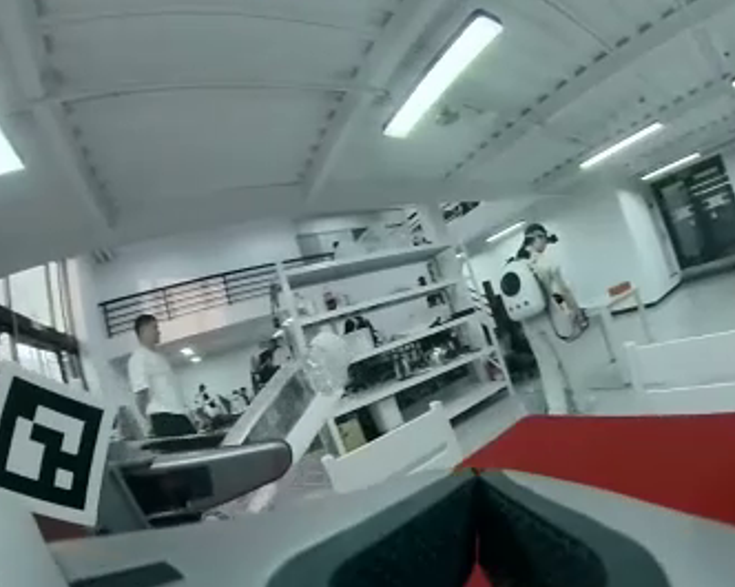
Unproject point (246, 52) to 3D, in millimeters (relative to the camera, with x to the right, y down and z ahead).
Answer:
(-793, -1386, 1810)

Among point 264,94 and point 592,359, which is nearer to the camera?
point 264,94

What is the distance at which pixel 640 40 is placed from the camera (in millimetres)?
1754

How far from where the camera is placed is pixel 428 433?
0.88m

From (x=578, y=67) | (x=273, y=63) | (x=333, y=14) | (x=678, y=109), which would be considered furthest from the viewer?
(x=678, y=109)

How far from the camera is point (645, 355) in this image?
622 millimetres

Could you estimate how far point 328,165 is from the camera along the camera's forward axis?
300.5cm

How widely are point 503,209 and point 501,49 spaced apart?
303.2cm

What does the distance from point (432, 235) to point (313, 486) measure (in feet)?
9.95

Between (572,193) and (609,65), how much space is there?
2629 mm

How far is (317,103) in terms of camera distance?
96.00 inches

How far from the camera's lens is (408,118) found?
225.0cm

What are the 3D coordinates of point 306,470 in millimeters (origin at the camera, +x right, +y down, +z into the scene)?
(-640, 1619, 3005)

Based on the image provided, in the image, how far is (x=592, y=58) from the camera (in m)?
2.15

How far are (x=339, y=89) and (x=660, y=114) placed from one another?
4087mm

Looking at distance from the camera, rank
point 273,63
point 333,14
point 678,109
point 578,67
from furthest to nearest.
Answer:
1. point 678,109
2. point 578,67
3. point 273,63
4. point 333,14

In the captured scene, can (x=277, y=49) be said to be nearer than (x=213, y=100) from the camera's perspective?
Yes

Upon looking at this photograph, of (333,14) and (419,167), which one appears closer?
(333,14)

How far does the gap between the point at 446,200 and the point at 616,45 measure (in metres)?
2.69

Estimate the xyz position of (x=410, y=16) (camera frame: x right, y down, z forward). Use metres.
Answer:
(0.128, -1.538, 1.585)

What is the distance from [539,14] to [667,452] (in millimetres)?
2678

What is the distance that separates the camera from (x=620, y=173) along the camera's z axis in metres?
3.92

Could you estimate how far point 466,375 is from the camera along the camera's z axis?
13.171ft
